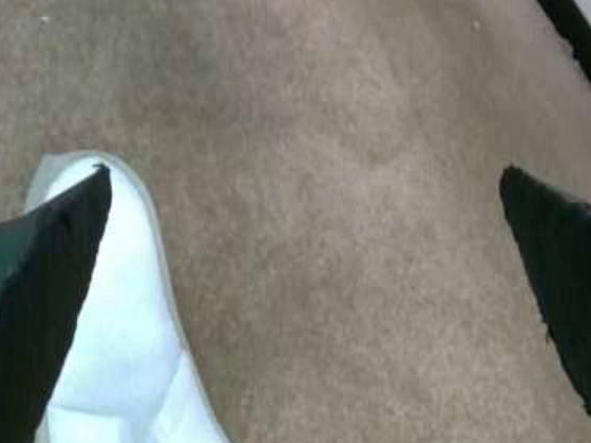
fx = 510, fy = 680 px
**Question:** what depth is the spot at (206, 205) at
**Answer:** It's roughly 38.5 centimeters from the lens.

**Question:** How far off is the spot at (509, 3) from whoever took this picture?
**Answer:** Around 92.6 centimeters.

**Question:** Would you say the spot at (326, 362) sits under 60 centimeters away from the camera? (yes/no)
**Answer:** Yes

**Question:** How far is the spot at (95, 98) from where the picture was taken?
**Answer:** Depth: 37.6 centimeters.

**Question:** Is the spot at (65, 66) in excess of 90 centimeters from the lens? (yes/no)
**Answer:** No

